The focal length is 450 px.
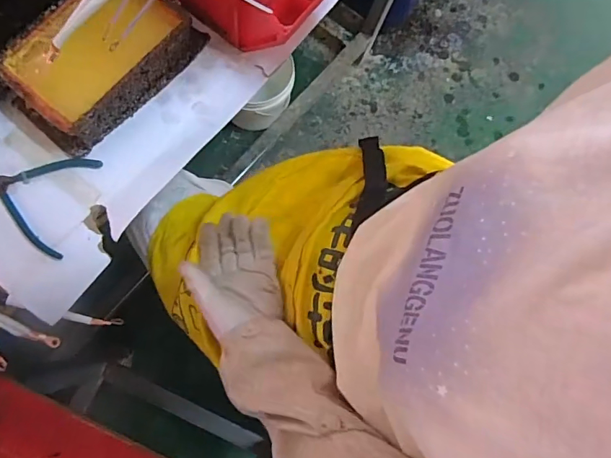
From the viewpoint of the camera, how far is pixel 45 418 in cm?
53.3

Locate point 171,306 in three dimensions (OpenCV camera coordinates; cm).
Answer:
(-17.1, 9.6, 55.7)

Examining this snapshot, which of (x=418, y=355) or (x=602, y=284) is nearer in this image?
(x=602, y=284)

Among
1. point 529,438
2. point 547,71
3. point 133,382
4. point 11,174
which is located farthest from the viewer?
point 547,71

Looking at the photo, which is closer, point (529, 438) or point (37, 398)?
point (529, 438)

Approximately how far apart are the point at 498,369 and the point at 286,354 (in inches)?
9.54

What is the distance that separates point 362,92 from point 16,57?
45.18 inches

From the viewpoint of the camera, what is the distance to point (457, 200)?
0.29 metres

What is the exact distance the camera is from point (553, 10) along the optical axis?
162.8cm

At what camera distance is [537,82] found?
1.58m

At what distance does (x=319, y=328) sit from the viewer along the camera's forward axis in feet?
1.45

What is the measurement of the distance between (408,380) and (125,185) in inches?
15.99

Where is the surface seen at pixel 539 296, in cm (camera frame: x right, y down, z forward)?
(10.0, 2.9, 21.8)

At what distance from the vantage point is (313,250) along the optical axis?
47.1cm

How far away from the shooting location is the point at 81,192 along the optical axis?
0.51m

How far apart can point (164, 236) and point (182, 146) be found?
12.6cm

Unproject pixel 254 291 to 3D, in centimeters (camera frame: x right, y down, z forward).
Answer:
(-5.9, 6.8, 50.1)

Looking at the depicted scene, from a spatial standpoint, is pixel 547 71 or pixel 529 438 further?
pixel 547 71

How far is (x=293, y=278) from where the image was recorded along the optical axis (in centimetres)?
47.8

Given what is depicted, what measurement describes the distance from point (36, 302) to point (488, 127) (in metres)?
1.40

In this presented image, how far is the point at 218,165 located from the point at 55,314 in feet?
2.96

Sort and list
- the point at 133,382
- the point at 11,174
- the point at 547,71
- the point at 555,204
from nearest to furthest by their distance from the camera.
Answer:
the point at 555,204 < the point at 11,174 < the point at 133,382 < the point at 547,71

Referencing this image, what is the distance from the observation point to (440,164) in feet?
1.74
